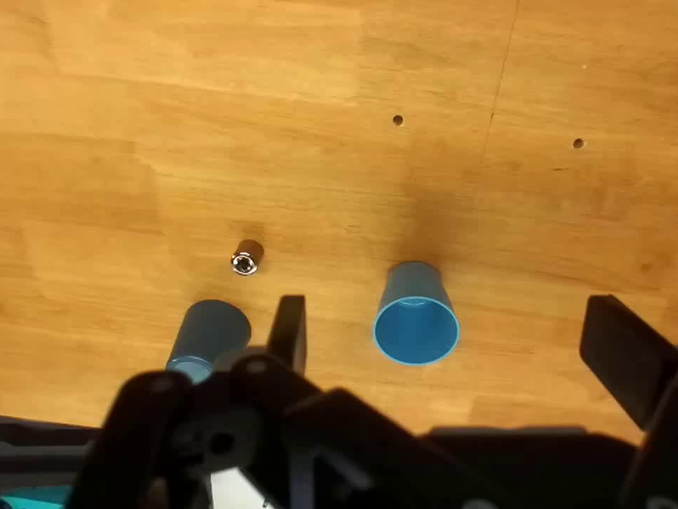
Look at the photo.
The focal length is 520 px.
[request] Estimate the camera's range to pixel (649, 159).
[reply] 441 millimetres
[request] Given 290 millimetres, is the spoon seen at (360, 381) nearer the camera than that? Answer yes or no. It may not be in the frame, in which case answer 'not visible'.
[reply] not visible
[request] Tell me how far into the scene the blue cup seen at (414, 283) sits, measured from the camera. It may not be in the frame, in which case answer 'not visible'.
[reply] 467 millimetres
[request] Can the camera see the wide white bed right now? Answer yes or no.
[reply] no
